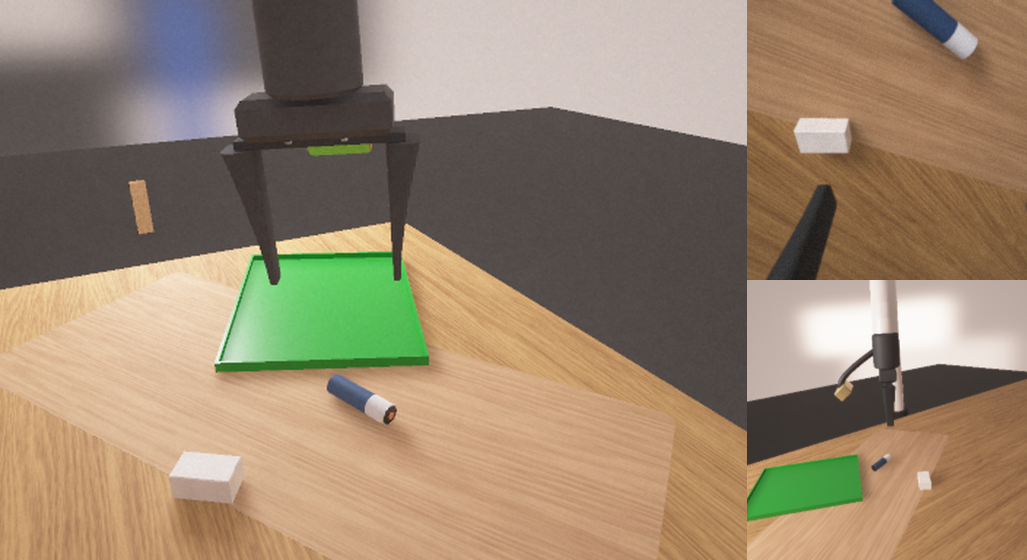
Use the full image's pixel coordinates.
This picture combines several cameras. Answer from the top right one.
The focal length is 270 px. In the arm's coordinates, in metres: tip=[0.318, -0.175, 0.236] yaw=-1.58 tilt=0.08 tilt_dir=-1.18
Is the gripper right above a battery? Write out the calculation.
Battery: at (939, 25)
Going straight down, the gripper lands at: (917, 60)
Error right in the picture ≈ 0.015 m
Error up in the picture ≈ 0.032 m
Picture right, in the arm's axes = (cos(yaw), sin(yaw)) = (cos(-1.58), sin(-1.58)) = (-0.009, -1.000)
Picture up, in the arm's axes = (-sin(yaw), cos(yaw)) = (1.000, -0.009)
Move = error right · picture right + error up · picture up = 0.015 · (-0.009, -1.000) + 0.032 · (1.000, -0.009) = (0.032, -0.015) m
Goal = tip + move = (0.318, -0.175) + (0.032, -0.015) = (0.350, -0.190) m
Distance to move = √(0.032² + (-0.015)²) = 0.035 m
Lined up (within 0.02 m)? 0.035 ≥ 0.02, so no
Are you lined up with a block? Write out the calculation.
Block: at (823, 134)
Going straight down, the gripper lands at: (917, 60)
Error right in the picture ≈ -0.083 m
Error up in the picture ≈ -0.057 m
Picture right, in the arm's axes = (cos(yaw), sin(yaw)) = (cos(-1.58), sin(-1.58)) = (-0.009, -1.000)
Picture up, in the arm's axes = (-sin(yaw), cos(yaw)) = (1.000, -0.009)
Move = error right · picture right + error up · picture up = -0.083 · (-0.009, -1.000) + (-0.057) · (1.000, -0.009) = (-0.056, 0.084) m
Goal = tip + move = (0.318, -0.175) + (-0.056, 0.084) = (0.262, -0.091) m
Distance to move = √((-0.056)² + 0.084²) = 0.101 m
Lined up (within 0.02 m)? 0.101 ≥ 0.02, so no
